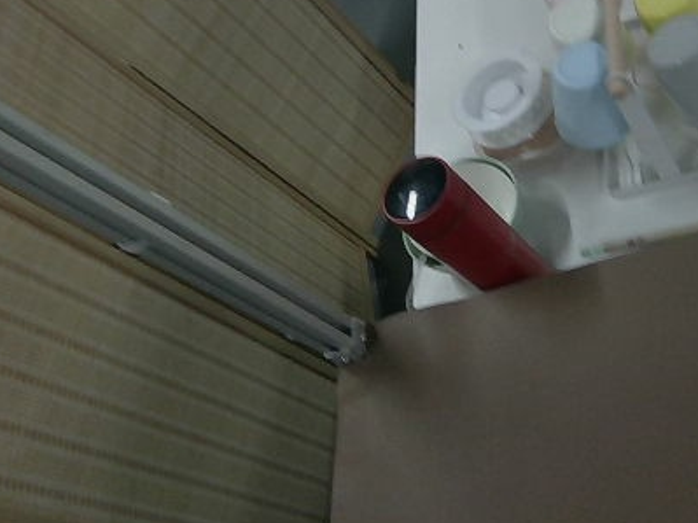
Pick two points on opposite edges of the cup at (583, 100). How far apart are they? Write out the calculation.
Real span ~ 9.4 cm
Edge pixels: (568, 48), (598, 148)
Apparent span = sqrt((598 - 568)**2 + (148 - 48)**2) = 104 px
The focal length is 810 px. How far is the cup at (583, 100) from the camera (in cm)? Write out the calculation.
Distance = focal length * real span / apparent span = 810 * 9.4 / 104 = 73.2 cm
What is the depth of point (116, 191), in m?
0.611
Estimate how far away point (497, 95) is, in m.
0.836
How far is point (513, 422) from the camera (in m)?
0.621
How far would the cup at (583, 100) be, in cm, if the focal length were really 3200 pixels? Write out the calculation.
Distance = focal length * real span / apparent span = 3200 * 9.4 / 104 = 289.2 cm
